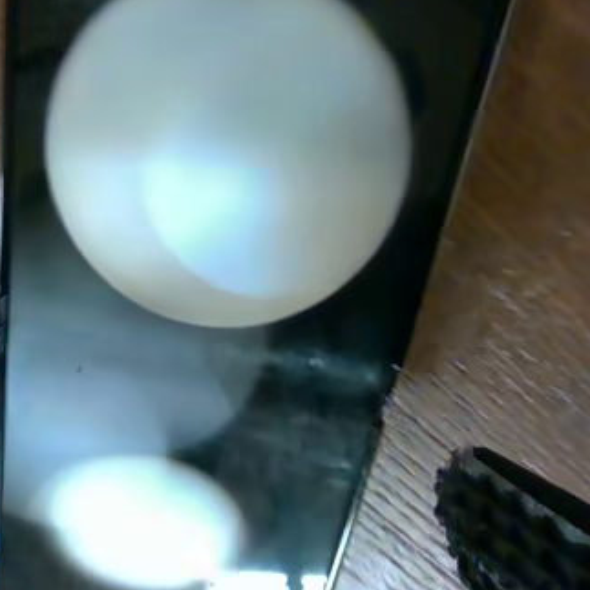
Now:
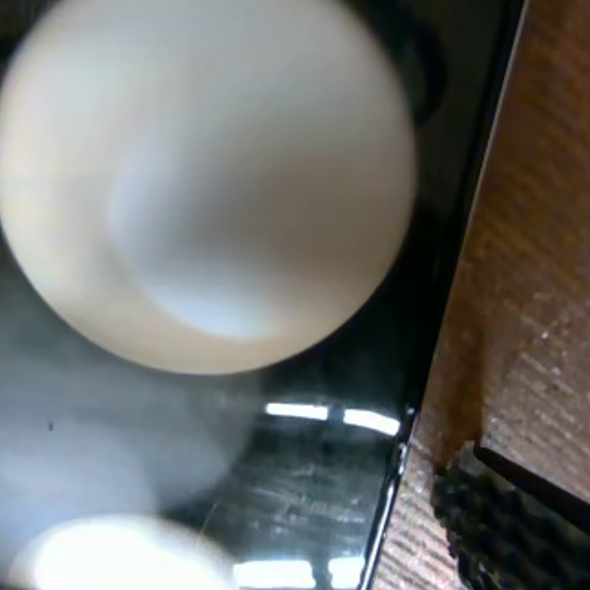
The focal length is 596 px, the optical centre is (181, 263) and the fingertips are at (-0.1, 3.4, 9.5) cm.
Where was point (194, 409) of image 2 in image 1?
[206, 360]
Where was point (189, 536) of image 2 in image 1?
[195, 477]
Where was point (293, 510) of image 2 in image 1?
[288, 455]
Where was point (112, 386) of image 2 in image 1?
[135, 336]
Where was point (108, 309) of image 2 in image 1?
[139, 265]
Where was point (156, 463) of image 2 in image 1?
[169, 408]
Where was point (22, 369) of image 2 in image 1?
[57, 318]
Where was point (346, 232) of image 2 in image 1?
[348, 206]
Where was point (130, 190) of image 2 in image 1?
[167, 167]
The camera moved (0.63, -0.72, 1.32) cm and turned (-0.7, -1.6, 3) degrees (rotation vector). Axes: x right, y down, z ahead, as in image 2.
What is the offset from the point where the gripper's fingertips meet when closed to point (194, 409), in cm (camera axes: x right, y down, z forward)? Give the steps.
Match in image 1: (206, 360)
Lens distortion: small
Without the rotation = (206, 360) rotated by (0.7, 1.6, -3) degrees = (227, 351)
Disparity in y = 351 - 409 = -58 px
Pixels from centre = 351 - 263 = 88 px
Depth = (focal length * move down - pixels from centre * move ahead) / disparity = (596 * (-0.72) - 88 * 1.32) / (-58) = (-429.12 - 116.16) / (-58) = -545.28 / (-58) = 9.4 cm
Right of the camera = (x - centre x) * depth / focal length = (194 - 181) * 9.4 / 596 = 0.2 cm
Down from the camera = (y - centre y) * depth / focal length = (409 - 263) * 9.4 / 596 = 2.3 cm
From the fingertips = (right, down, depth) - fingertips = (0.2, 2.3, 9.4) - (-0.1, 3.4, 9.5) = (0.3, -1.1, -0.1) cm
If I closed now, would that point be between the fingertips? maybe
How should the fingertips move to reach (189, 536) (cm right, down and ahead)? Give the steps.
Match in image 1: (195, 477)
Lens distortion: small
Without the rotation = (195, 477) rotated by (0.7, 1.6, -3) degrees = (223, 468)
Disparity in y = 468 - 536 = -68 px
Pixels from centre = 468 - 263 = 205 px
Depth = (focal length * move down - pixels from centre * move ahead) / disparity = (596 * (-0.72) - 205 * 1.32) / (-68) = (-429.12 - 270.6) / (-68) = -699.72 / (-68) = 10.3 cm
Right of the camera = (x - centre x) * depth / focal length = (189 - 181) * 10.3 / 596 = 0.1 cm
Down from the camera = (y - centre y) * depth / focal length = (536 - 263) * 10.3 / 596 = 4.7 cm
From the fingertips = (right, down, depth) - fingertips = (0.1, 4.7, 10.3) - (-0.1, 3.4, 9.5) = (0.2, 1.3, 0.8) cm
If I closed now, would that point be between the fingertips? maybe
